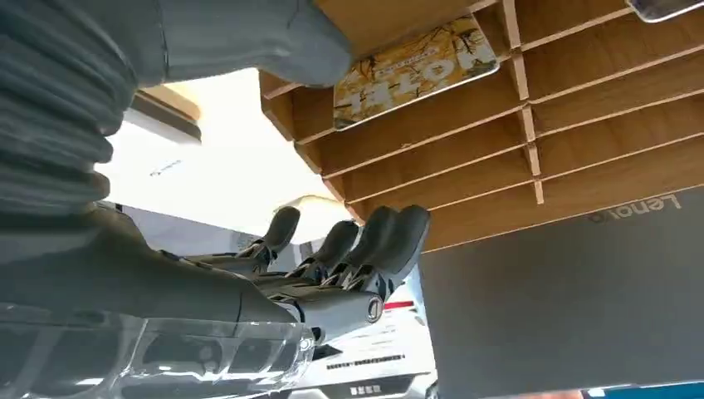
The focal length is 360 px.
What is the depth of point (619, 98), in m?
0.160
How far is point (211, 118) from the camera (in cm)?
28.9
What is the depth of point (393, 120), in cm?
17.9
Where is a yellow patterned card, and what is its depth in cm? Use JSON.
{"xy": [446, 58], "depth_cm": 11.6}
